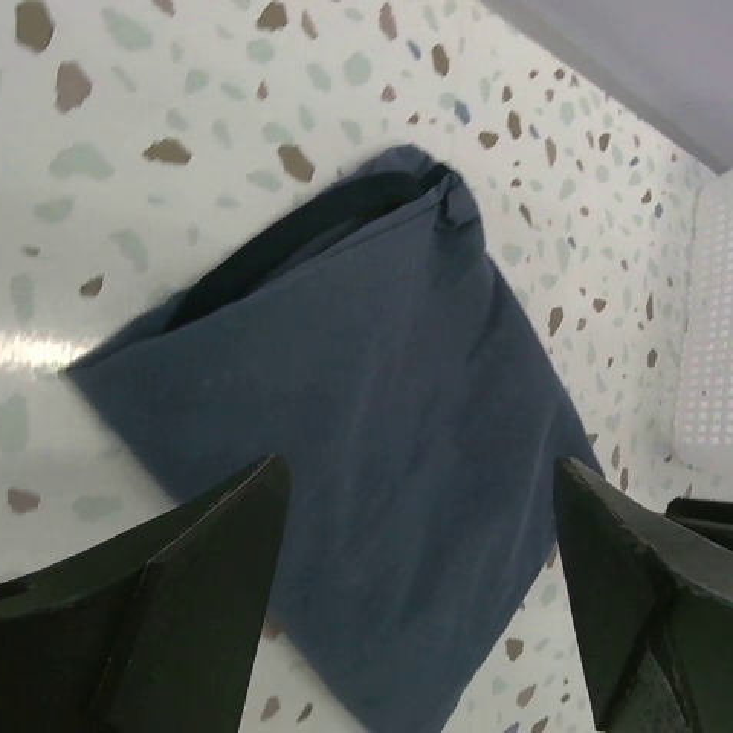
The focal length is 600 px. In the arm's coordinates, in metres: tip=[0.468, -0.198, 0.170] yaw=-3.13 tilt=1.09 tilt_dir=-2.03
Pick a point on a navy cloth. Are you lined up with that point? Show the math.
Navy cloth: pixel (382, 362)
Where the gripper would land if lowered vertically: (208, 445)
Error right in the picture ~ 0.086 m
Error up in the picture ~ 0.040 m
Picture right, in the arm's axes = (cos(yaw), sin(yaw)) = (cos(-3.13), sin(-3.13)) = (-1.000, -0.012)
Picture up, in the arm's axes = (-sin(yaw), cos(yaw)) = (0.012, -1.000)
Move = error right * picture right + error up * picture up = 0.086 * (-1.000, -0.012) + 0.040 * (0.012, -1.000) = (-0.086, -0.041) m
New position = tip + move = (0.468, -0.198) + (-0.086, -0.041) = (0.382, -0.239) m
Length of the move = sqrt((-0.086)**2 + (-0.041)**2) = 0.095 m
Lined up (within 0.02 m)? 0.095 >= 0.02, so no
